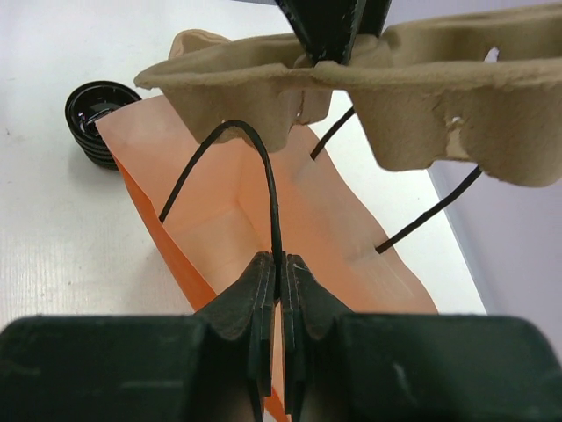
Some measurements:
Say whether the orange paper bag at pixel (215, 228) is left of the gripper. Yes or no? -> yes
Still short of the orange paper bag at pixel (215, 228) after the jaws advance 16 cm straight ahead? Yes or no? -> yes
